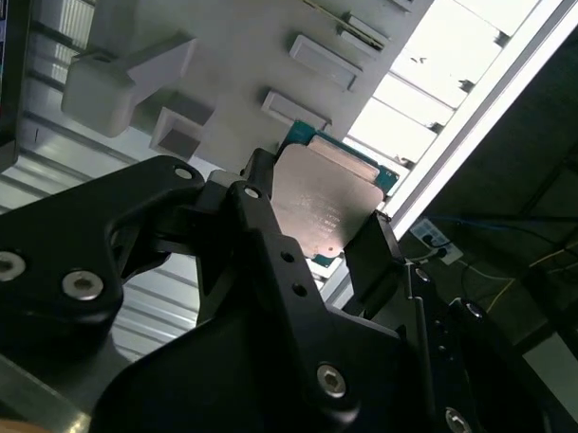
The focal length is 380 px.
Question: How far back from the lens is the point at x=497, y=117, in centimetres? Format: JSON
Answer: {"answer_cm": 31.3}

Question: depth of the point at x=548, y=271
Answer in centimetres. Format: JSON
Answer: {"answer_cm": 141.4}

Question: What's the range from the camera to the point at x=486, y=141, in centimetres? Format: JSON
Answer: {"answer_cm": 116.9}

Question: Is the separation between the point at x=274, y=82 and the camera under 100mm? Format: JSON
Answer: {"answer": false}

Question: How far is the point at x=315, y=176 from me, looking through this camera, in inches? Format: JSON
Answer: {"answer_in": 5.4}

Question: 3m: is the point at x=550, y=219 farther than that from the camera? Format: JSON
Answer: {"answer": false}

